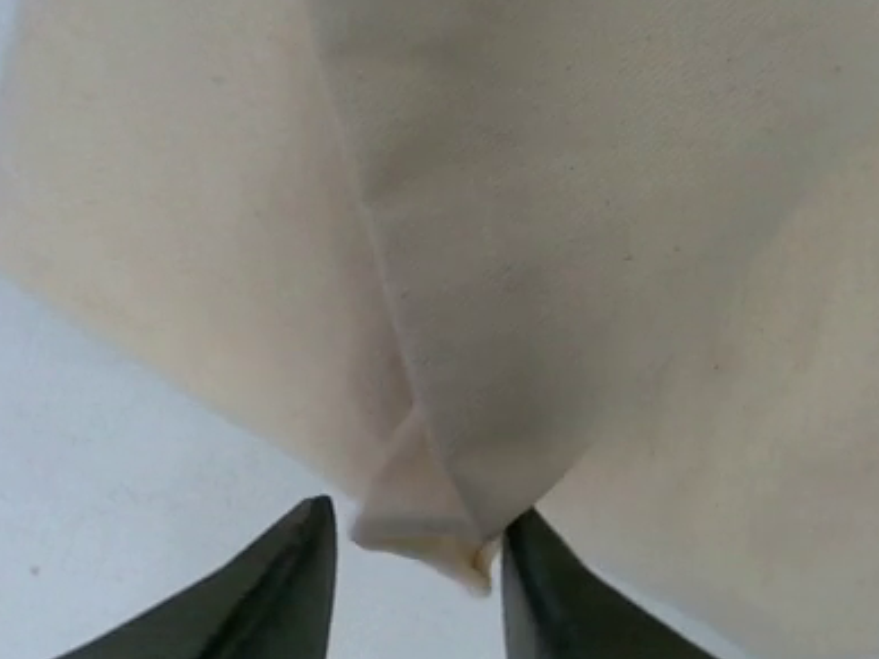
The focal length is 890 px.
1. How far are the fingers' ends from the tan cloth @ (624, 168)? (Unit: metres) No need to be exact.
That's about 0.07 m.
